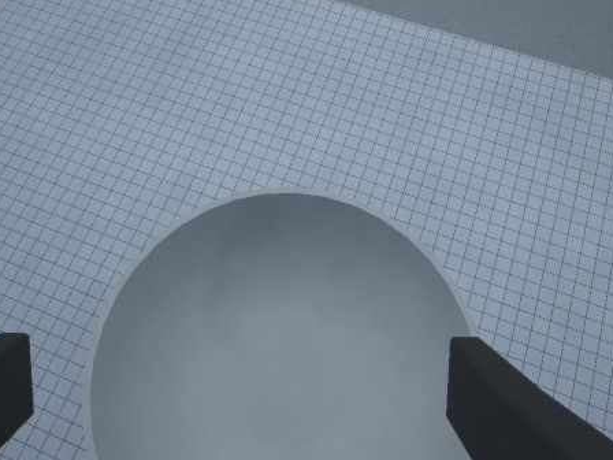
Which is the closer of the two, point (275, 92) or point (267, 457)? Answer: Point (267, 457).
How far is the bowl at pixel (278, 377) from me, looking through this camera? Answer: About 23.8 cm.
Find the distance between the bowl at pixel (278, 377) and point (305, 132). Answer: About 13.7 cm.
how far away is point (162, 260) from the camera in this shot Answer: About 21.6 cm.
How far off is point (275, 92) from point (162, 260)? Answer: About 13.2 cm.
